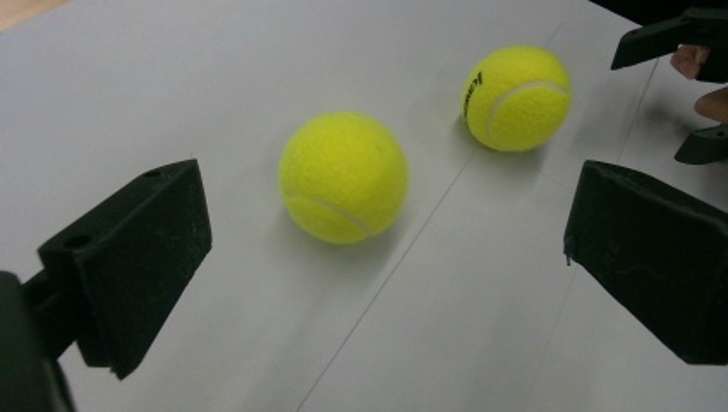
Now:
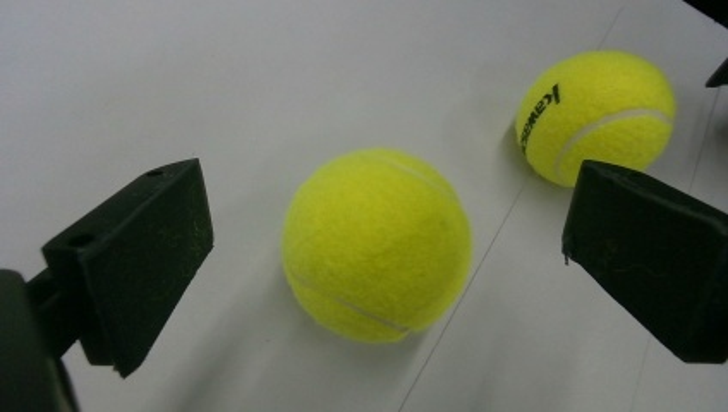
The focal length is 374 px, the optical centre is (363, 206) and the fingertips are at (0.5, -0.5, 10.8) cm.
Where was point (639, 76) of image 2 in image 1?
[534, 59]
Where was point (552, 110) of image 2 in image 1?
[477, 90]
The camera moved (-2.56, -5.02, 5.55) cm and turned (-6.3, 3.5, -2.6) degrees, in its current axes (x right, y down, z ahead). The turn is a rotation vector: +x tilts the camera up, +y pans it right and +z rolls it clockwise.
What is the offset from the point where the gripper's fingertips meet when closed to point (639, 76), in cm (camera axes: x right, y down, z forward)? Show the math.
In image 1: (534, 59)
Lens distortion: small
Without the rotation = (534, 59) rotated by (6.3, -3.5, 2.6) degrees = (522, 22)
Shift in x = 522 - 639 = -117 px
Pixels from centre = 522 - 363 = 159 px
Depth = (focal length × move right - pixels from centre × move ahead) / shift = (374 × (-2.56) - 159 × 5.55) / (-117) = (-957.44 - 882.45) / (-117) = -1839.89 / (-117) = 15.7 cm
Right of the camera = (x - centre x) × depth / focal length = (639 - 363) × 15.7 / 374 = 11.6 cm
Down from the camera = (y - centre y) × depth / focal length = (76 - 206) × 15.7 / 374 = -5.5 cm
Offset = (right, down, depth) - fingertips = (11.6, -5.5, 15.7) - (0.5, -0.5, 10.8) = (11.1, -5.0, 4.9) cm
Between the fingers? no
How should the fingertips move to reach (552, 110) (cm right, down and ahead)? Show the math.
In image 1: (477, 90)
Lens distortion: small
Without the rotation = (477, 90) rotated by (6.3, -3.5, 2.6) degrees = (463, 51)
Shift in x = 463 - 552 = -89 px
Pixels from centre = 463 - 363 = 100 px
Depth = (focal length × move right - pixels from centre × move ahead) / shift = (374 × (-2.56) - 100 × 5.55) / (-89) = (-957.44 - 555) / (-89) = -1512.44 / (-89) = 17.0 cm
Right of the camera = (x - centre x) × depth / focal length = (552 - 363) × 17.0 / 374 = 8.6 cm
Down from the camera = (y - centre y) × depth / focal length = (110 - 206) × 17.0 / 374 = -4.4 cm
Offset = (right, down, depth) - fingertips = (8.6, -4.4, 17.0) - (0.5, -0.5, 10.8) = (8.1, -3.9, 6.2) cm
Between the fingers? no
